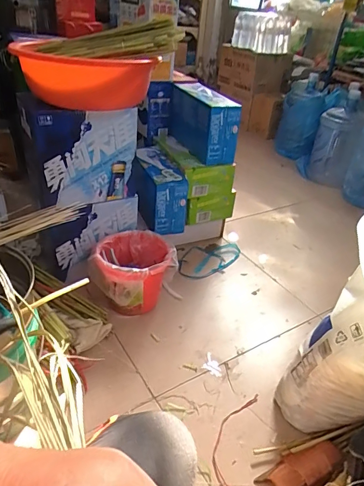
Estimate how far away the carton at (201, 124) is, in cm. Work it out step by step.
Opposite edges: (204, 85), (204, 164)
Real size ≈ 29.8 cm
Apparent size = 164 - 85 = 79 px
Focal length ≈ 380 px
Depth = focal length * real size / apparent size = 380 * 29.8 / 79 = 143.3 cm
